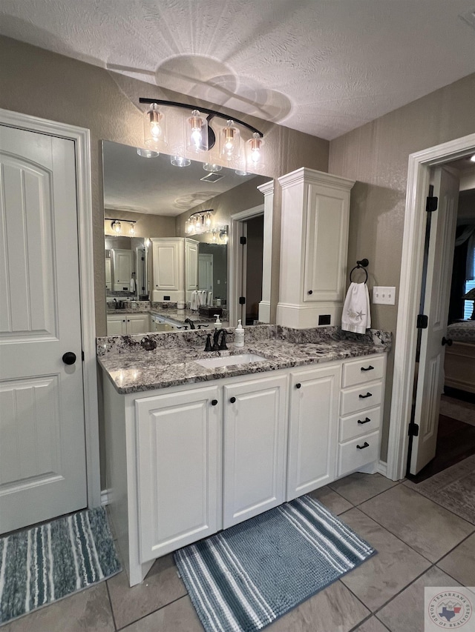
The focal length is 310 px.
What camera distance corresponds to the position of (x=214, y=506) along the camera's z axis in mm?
1560

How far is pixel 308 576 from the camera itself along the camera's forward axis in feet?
4.77

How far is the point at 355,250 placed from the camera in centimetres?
238

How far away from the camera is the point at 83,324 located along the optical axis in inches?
69.1

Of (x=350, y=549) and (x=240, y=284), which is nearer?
(x=350, y=549)

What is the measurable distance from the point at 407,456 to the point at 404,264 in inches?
52.2

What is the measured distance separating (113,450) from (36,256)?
1063 millimetres

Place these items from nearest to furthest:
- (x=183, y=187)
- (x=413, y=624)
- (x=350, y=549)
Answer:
(x=413, y=624) < (x=350, y=549) < (x=183, y=187)

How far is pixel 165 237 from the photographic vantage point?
205 cm

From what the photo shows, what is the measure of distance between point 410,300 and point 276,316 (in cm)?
91

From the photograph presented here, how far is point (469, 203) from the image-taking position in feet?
15.0

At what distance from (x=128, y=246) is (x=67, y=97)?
79cm

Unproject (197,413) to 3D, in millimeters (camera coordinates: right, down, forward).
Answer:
(-185, 457, 1469)

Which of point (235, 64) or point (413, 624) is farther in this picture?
point (235, 64)

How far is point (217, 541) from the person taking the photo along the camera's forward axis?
64.7 inches

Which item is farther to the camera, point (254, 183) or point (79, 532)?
point (254, 183)

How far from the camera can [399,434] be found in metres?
2.14

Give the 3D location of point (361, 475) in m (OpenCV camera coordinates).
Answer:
(0.88, 1.13, 2.24)

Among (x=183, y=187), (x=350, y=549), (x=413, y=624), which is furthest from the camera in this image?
(x=183, y=187)

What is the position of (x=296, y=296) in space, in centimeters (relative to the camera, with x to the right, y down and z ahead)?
(42, -14, 226)

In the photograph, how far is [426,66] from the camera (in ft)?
5.46

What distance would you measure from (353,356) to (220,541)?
50.5 inches

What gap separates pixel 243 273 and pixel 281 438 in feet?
3.93
